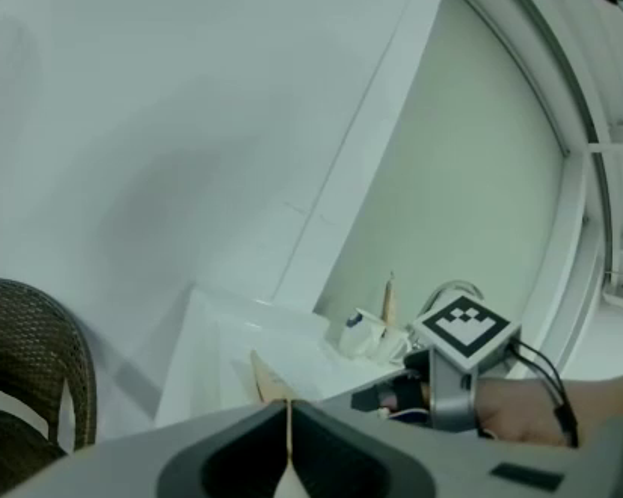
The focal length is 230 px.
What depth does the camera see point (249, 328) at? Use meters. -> 0.372 m
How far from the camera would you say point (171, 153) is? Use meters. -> 0.354 m
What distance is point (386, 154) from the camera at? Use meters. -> 0.680 m
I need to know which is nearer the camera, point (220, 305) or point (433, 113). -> Point (220, 305)
